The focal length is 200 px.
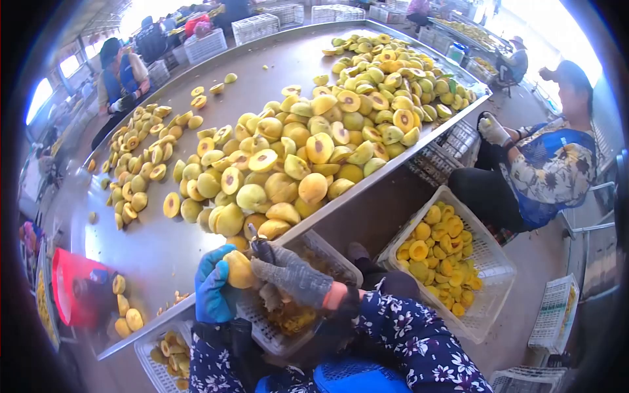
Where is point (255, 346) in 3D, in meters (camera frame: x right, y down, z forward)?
(-0.183, 0.388, 0.414)

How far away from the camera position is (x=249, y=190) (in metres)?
0.39

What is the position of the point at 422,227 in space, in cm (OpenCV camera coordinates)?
(33.0, 8.6, 61.3)

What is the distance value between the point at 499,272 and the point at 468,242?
0.27 m

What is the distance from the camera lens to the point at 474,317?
0.55 meters

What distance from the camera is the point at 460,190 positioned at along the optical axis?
63.8 centimetres

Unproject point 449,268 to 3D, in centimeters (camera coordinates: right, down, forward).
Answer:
(44.3, 23.6, 57.8)

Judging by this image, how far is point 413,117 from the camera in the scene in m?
0.50

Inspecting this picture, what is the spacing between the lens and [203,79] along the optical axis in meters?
0.76

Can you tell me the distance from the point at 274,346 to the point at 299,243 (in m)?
0.42

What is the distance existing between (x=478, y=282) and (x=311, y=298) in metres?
0.87

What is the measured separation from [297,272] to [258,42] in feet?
4.08

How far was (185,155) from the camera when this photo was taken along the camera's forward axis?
1.779 feet

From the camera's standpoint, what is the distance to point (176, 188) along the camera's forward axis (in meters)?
0.48

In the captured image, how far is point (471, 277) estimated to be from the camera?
0.68m

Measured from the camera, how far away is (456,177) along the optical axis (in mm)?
617

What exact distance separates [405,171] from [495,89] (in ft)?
7.42

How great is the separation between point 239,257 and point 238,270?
1.9cm
